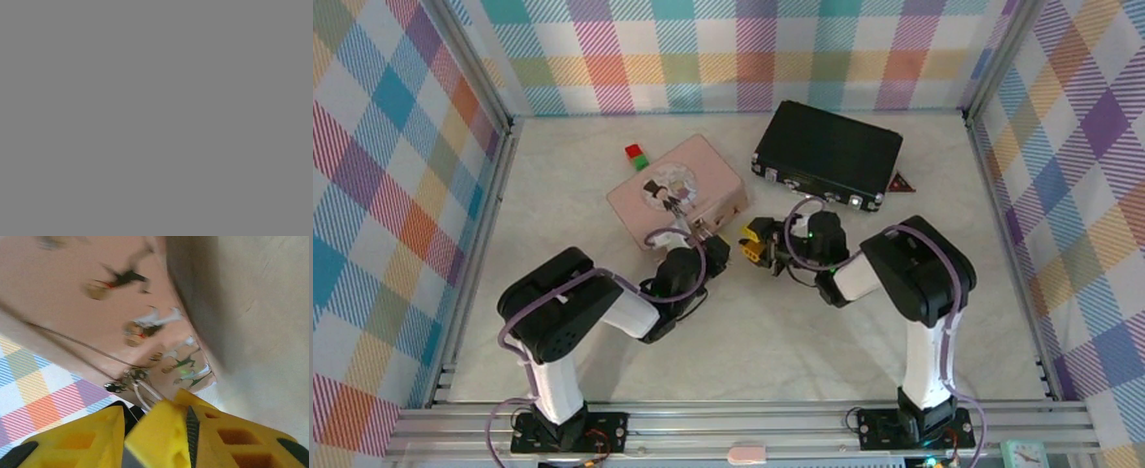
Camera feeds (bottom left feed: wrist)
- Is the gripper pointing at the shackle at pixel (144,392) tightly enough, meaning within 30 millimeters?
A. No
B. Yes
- A.
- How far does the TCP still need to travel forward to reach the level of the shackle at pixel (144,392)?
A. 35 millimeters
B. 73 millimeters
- B.
